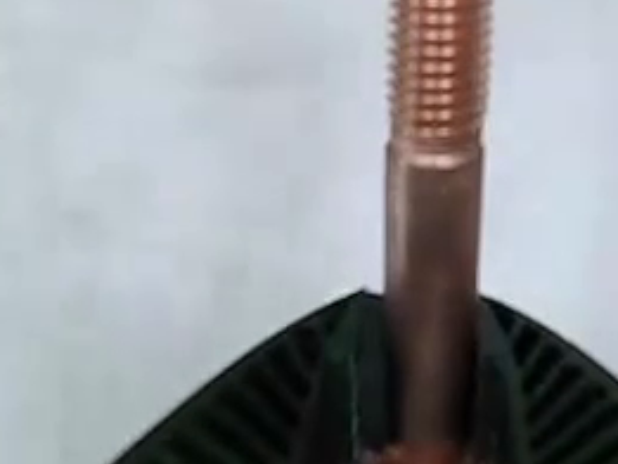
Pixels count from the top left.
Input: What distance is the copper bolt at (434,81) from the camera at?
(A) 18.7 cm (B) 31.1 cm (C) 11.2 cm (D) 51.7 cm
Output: C
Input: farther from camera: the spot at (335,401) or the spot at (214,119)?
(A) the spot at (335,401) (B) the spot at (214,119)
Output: B
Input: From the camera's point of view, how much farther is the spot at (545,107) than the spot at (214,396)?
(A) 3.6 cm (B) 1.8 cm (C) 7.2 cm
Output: C
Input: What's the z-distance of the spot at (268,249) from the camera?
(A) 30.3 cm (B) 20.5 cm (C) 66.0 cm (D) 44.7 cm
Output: B
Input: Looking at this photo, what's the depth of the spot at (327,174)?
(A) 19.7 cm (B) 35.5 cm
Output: A
